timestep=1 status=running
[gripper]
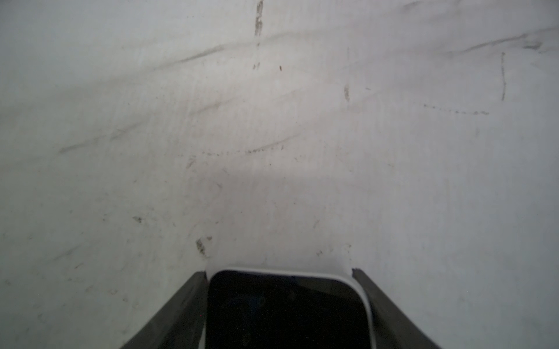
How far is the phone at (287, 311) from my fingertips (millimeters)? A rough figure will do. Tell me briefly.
12 mm in a straight line.
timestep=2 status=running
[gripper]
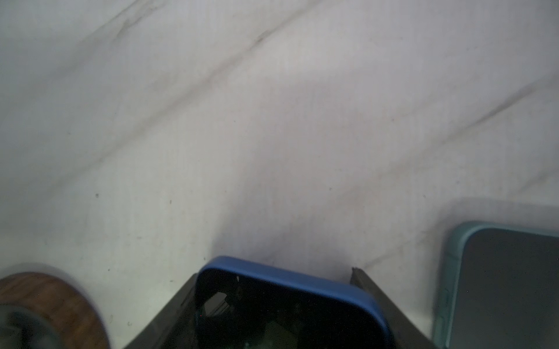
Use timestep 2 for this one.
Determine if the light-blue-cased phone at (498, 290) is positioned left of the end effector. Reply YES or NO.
NO
